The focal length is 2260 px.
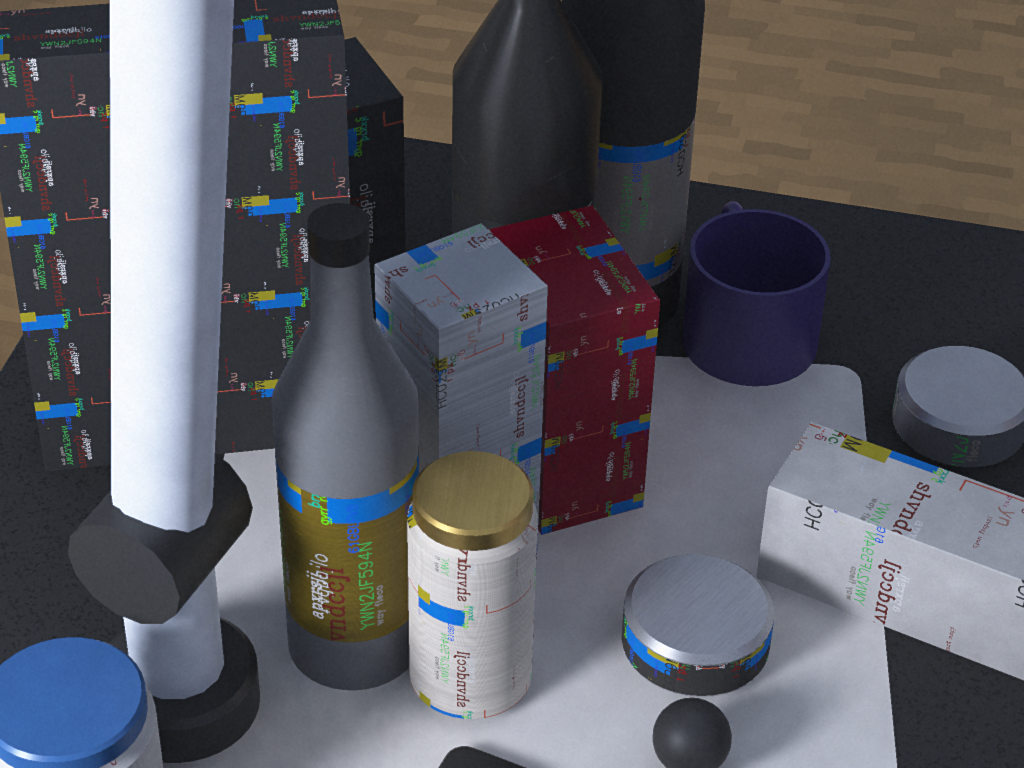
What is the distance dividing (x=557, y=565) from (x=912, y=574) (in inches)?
8.29

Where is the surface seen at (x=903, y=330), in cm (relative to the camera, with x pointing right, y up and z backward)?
(26.3, 3.6, -151.4)

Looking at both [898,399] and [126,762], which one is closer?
[126,762]

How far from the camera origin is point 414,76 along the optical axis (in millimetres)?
3360

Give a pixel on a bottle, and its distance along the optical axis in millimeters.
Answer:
[345,471], 1155 millimeters

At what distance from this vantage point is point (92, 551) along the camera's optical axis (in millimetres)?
1139

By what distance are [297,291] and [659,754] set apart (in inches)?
13.74

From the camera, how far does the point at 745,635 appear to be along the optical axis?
4.123 feet

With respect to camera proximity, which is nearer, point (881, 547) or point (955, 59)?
point (881, 547)

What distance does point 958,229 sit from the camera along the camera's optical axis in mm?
1599

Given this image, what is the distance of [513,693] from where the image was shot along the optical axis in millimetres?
1245

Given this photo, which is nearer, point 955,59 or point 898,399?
point 898,399

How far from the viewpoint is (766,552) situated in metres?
1.32

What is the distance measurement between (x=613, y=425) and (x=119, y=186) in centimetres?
42.4

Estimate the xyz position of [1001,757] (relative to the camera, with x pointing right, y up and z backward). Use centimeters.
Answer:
(26.9, -20.5, -124.0)

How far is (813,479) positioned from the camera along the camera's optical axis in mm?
1294

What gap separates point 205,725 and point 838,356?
1.694 feet

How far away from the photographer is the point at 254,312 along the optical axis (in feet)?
4.39
